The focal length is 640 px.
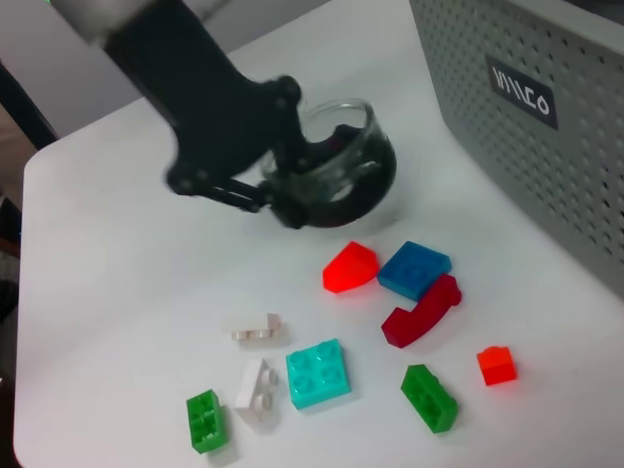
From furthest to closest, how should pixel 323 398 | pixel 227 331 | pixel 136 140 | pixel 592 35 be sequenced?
1. pixel 136 140
2. pixel 227 331
3. pixel 323 398
4. pixel 592 35

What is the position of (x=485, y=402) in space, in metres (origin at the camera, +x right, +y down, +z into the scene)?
(0.085, 0.083, 0.315)

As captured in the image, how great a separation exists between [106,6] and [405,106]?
27.4 centimetres

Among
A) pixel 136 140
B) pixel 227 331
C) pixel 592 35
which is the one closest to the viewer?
pixel 592 35

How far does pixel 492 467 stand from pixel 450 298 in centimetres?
9.6

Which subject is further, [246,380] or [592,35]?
[246,380]

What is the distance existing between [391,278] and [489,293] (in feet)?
0.187

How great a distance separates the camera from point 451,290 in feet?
1.171

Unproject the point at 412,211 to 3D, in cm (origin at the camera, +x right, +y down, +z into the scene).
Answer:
(6.7, -1.5, 43.0)

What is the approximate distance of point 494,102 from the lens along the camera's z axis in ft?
1.119

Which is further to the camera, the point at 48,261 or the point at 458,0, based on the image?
the point at 48,261

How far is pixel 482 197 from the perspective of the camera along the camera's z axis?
41.6 centimetres

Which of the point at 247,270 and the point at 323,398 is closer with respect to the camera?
the point at 323,398

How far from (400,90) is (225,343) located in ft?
0.866

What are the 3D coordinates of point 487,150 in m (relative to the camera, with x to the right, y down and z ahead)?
(0.105, -0.050, 0.385)

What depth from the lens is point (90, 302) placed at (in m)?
0.487

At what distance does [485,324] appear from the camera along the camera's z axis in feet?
1.139

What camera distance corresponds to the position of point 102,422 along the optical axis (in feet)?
1.305

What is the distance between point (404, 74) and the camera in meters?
0.554

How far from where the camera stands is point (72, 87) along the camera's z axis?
0.795 metres

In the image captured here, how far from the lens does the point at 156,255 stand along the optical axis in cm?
50.0

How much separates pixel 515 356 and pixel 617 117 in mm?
136

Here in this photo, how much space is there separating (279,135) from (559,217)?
6.13 inches
